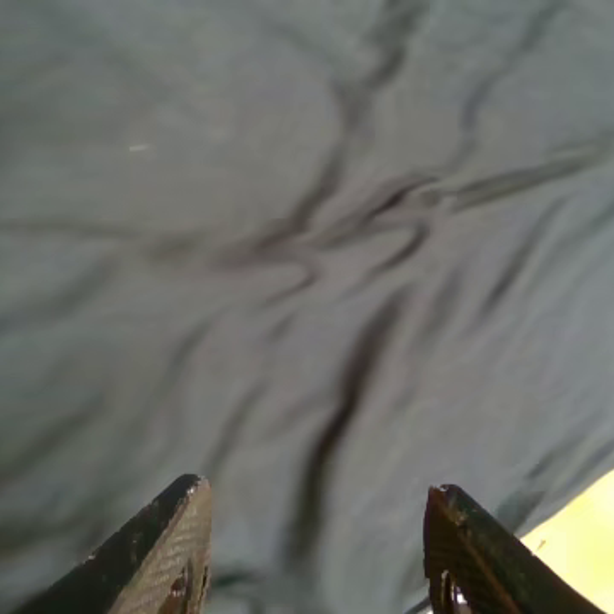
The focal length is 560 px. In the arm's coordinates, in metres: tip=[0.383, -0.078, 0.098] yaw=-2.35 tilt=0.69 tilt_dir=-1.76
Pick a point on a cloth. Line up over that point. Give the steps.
Cloth: pixel (311, 249)
Spot straight below the gripper: (136, 385)
Error right in the image ~ 0.070 m
Error up in the image ~ 0.045 m
Image right, in the arm's axes = (cos(yaw), sin(yaw)) = (cos(-2.35), sin(-2.35)) = (-0.703, -0.711)
Image up, in the arm's axes = (-sin(yaw), cos(yaw)) = (0.711, -0.703)
Move = error right * image right + error up * image up = 0.070 * (-0.703, -0.711) + 0.045 * (0.711, -0.703) = (-0.017, -0.081) m
Goal = tip + move = (0.383, -0.078) + (-0.017, -0.081) = (0.366, -0.159) m
Length of the move = sqrt((-0.017)**2 + (-0.081)**2) = 0.083 m
Lined up before moving (within 0.02 m)? 0.083 >= 0.02, so no
